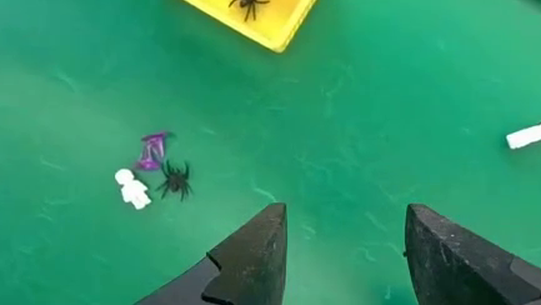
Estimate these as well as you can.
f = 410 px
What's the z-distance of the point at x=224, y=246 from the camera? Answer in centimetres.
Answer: 8.0 cm
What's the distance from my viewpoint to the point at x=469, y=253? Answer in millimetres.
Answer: 72 mm
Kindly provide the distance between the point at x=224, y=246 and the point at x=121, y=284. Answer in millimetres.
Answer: 297 mm
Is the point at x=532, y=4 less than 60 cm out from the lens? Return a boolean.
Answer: True
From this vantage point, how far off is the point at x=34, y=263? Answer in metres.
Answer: 0.357 m
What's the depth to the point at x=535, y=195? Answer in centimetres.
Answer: 28.9 cm
